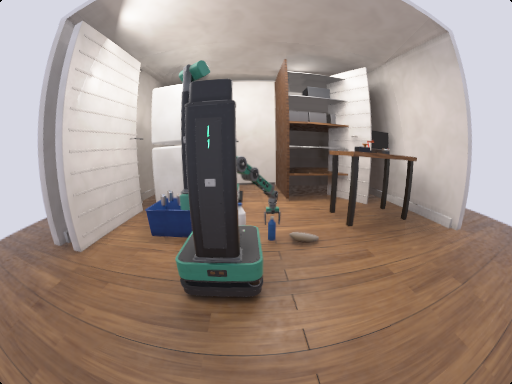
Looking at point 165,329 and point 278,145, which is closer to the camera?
point 165,329

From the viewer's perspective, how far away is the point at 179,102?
2.246 metres

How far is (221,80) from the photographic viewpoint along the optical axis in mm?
741

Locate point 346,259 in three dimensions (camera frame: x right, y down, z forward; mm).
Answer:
(686, 511, 1282)

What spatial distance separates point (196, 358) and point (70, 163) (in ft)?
5.793

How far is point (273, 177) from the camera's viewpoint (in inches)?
163.35

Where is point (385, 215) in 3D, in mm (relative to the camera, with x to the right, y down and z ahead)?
(1723, 313, 2139)

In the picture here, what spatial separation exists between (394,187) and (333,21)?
2720 millimetres

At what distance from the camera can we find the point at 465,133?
117.1cm

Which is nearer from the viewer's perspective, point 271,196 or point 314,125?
point 271,196

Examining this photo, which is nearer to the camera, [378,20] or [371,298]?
[371,298]

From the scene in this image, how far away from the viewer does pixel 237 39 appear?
7.219ft

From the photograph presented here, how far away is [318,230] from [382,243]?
66.4 cm

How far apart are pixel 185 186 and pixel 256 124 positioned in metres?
3.274

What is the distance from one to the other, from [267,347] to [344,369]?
13.46 inches

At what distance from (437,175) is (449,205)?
43.9 centimetres

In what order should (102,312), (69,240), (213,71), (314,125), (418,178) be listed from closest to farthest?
1. (102,312)
2. (69,240)
3. (418,178)
4. (314,125)
5. (213,71)

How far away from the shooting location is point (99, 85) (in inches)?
52.31

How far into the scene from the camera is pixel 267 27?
189.3cm

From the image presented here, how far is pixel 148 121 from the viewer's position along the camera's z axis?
327.8cm

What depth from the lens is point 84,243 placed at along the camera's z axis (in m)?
1.255

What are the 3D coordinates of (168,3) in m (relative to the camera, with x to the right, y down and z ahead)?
(-0.939, -2.023, 1.183)

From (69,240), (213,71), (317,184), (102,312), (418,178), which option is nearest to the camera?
(102,312)
